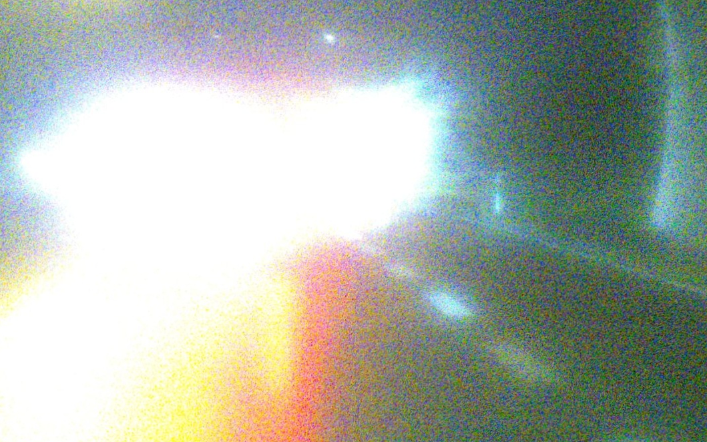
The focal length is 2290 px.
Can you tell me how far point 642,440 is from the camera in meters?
12.1

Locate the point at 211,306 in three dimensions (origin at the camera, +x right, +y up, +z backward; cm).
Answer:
(-176, -105, -2839)

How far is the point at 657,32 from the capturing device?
116ft

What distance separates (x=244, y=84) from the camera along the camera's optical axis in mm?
28457

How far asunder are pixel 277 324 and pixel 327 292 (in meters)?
0.75

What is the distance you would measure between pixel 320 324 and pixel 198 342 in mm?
1546

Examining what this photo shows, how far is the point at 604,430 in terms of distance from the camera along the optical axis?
12.5 m

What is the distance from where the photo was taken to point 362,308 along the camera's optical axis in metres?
28.6

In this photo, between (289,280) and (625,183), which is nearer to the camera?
(289,280)

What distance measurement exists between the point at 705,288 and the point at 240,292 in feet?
19.9

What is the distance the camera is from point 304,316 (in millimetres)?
28533

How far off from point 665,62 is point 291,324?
969 centimetres

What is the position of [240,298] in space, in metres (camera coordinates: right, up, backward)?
(-1.40, -0.96, -28.44)

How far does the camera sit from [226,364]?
2841cm

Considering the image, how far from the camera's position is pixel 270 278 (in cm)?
2845

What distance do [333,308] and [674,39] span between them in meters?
9.29

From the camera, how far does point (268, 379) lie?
2849cm

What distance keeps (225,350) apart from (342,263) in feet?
5.97

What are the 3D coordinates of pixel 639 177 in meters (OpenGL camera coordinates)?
(7.56, 1.15, -60.63)
